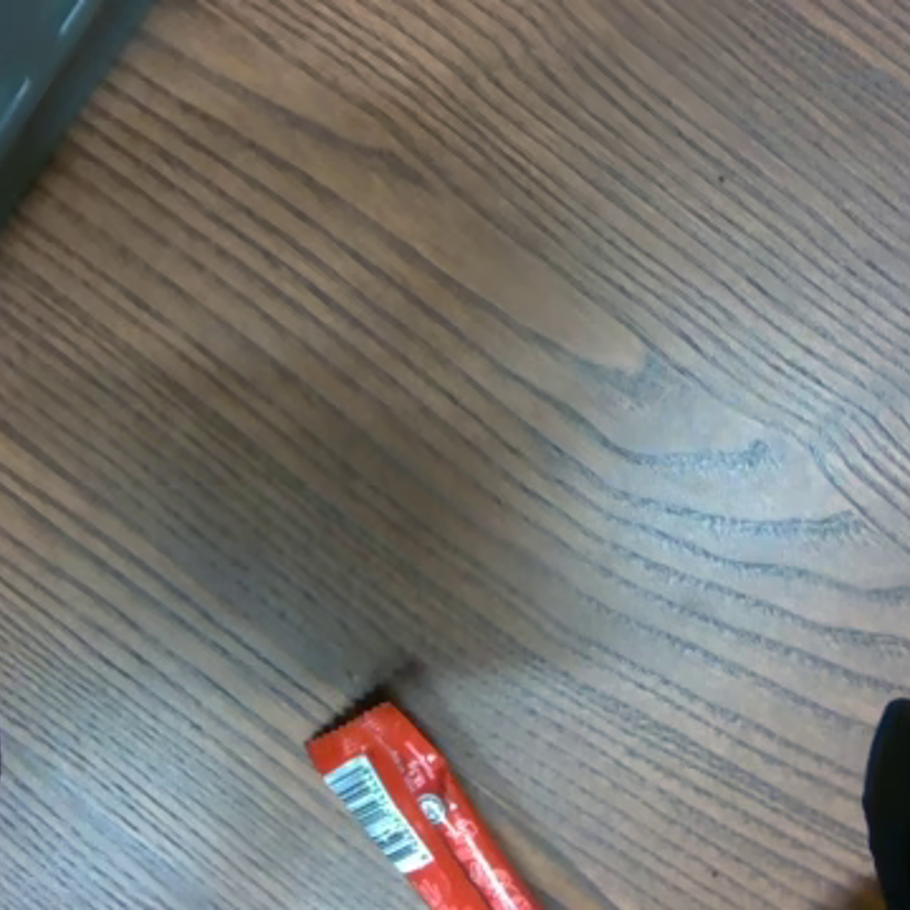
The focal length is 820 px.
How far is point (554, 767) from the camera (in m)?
0.227
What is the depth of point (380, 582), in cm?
22.4
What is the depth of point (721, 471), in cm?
21.9
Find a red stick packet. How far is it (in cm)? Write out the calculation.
Location: (380, 762)
Opposite edges: (386, 854), (461, 794)
Apparent size = sqrt((461 - 386)^2 + (854 - 794)^2) = 96 px
True size: about 2.6 cm
Distance = focal length * true size / apparent size = 820 * 2.6 / 96 = 22.2 cm
